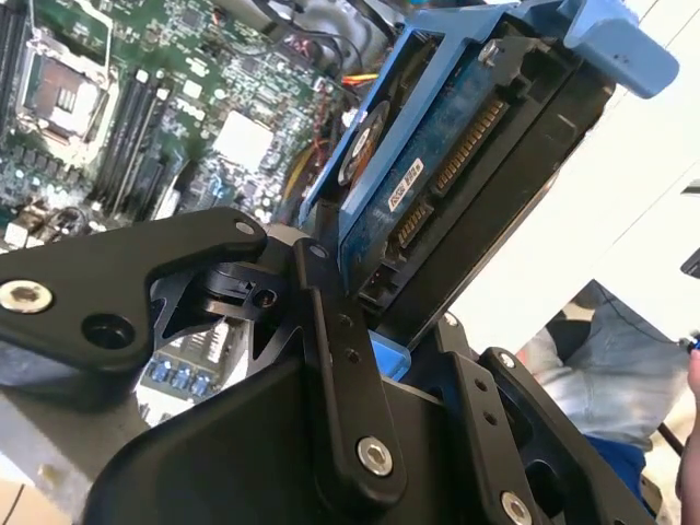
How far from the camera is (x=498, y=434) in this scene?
3.29 inches

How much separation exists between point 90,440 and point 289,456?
0.028 m

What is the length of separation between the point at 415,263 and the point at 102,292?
7.0cm

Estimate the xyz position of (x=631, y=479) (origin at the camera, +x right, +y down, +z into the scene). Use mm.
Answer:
(613, 475, 926)

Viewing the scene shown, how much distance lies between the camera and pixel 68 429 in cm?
6.0

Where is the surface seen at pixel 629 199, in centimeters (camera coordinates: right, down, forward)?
(33.3, -7.2, 50.8)

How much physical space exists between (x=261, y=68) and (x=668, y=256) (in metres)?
0.638

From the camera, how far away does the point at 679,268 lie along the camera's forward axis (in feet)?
2.155

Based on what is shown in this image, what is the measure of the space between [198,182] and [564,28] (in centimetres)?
40.6

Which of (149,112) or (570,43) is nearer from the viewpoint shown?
(570,43)

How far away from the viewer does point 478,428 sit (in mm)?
82

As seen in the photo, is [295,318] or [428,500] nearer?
[428,500]

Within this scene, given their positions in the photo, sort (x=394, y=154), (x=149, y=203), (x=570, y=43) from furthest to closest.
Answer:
1. (x=149, y=203)
2. (x=394, y=154)
3. (x=570, y=43)

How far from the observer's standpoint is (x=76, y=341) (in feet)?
0.204

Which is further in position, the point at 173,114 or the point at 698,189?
the point at 698,189

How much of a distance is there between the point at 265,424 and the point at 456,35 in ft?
0.365

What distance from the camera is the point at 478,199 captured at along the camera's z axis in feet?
0.332

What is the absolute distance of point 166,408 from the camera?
39.7 cm

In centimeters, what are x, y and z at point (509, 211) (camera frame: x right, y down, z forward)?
(3.7, -1.1, 10.0)

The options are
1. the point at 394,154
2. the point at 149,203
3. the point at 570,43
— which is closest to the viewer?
the point at 570,43

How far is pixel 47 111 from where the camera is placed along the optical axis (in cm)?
40.5

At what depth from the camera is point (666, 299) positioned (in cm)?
69.2

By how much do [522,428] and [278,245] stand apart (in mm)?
77
